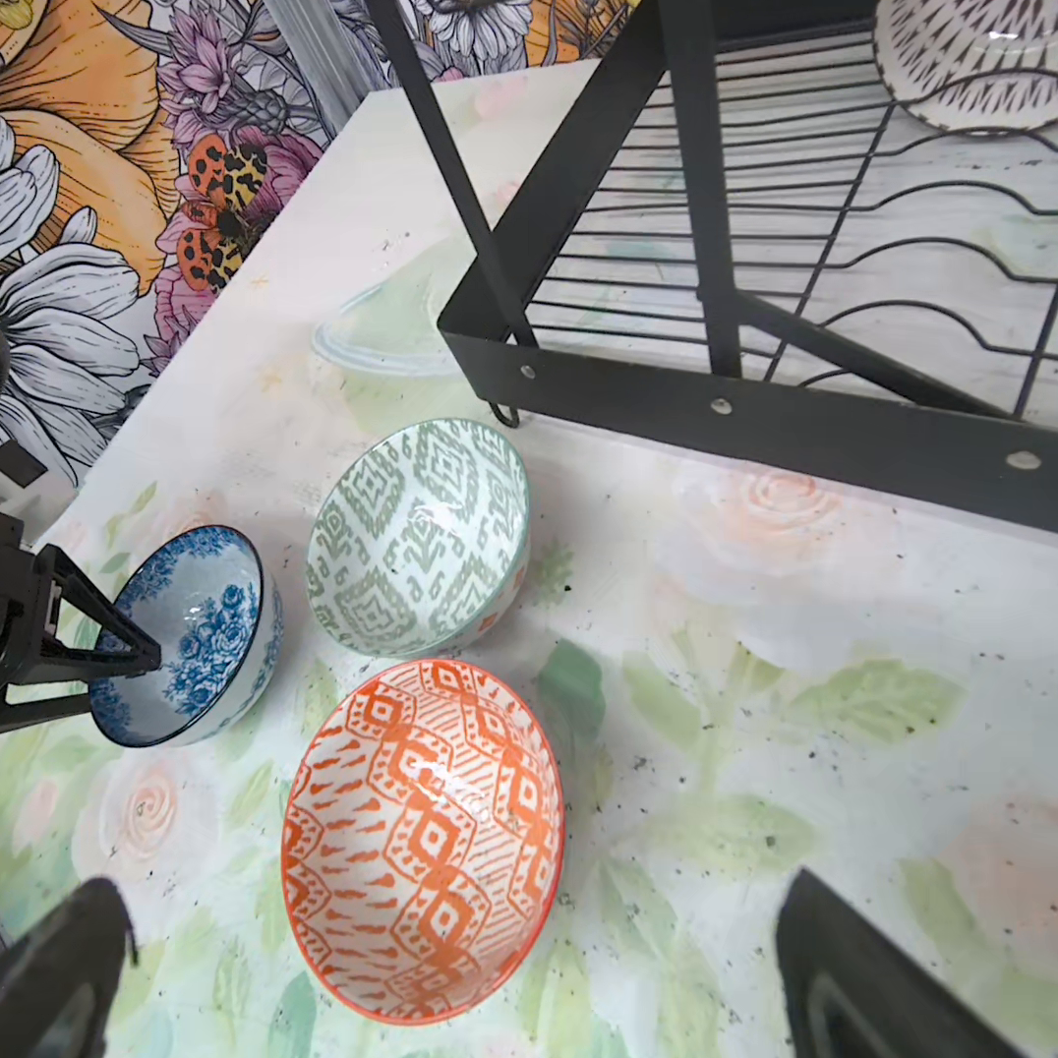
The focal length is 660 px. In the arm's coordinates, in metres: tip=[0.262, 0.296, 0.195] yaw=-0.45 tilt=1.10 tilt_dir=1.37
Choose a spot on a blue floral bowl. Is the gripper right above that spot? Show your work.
Blue floral bowl: at (206, 628)
Spot straight below the gripper: (673, 961)
Offset right in the picture ≈ -0.241 m
Offset up in the picture ≈ 0.168 m
Picture right, in the arm's axes = (cos(yaw), sin(yaw)) = (cos(-0.45), sin(-0.45)) = (0.900, -0.435)
Picture up, in the arm's axes = (-sin(yaw), cos(yaw)) = (0.435, 0.900)
Move = offset right · picture right + offset up · picture up = -0.241 · (0.900, -0.435) + 0.168 · (0.435, 0.900) = (-0.144, 0.256) m
Target = tip + move = (0.262, 0.296) + (-0.144, 0.256) = (0.118, 0.552) m
Distance to move = √((-0.144)² + 0.256²) = 0.294 m
Lined up (within 0.02 m)? 0.294 ≥ 0.02, so no
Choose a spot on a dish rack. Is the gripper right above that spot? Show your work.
Dish rack: at (851, 435)
Spot straight below the gripper: (673, 961)
Offset right in the picture ≈ 0.100 m
Offset up in the picture ≈ 0.146 m
Picture right, in the arm's axes = (cos(yaw), sin(yaw)) = (cos(-0.45), sin(-0.45)) = (0.900, -0.435)
Picture up, in the arm's axes = (-sin(yaw), cos(yaw)) = (0.435, 0.900)
Move = offset right · picture right + offset up · picture up = 0.100 · (0.900, -0.435) + 0.146 · (0.435, 0.900) = (0.154, 0.088) m
Target = tip + move = (0.262, 0.296) + (0.154, 0.088) = (0.416, 0.384) m
Distance to move = √(0.154² + 0.088²) = 0.177 m
Lined up (within 0.02 m)? 0.177 ≥ 0.02, so no
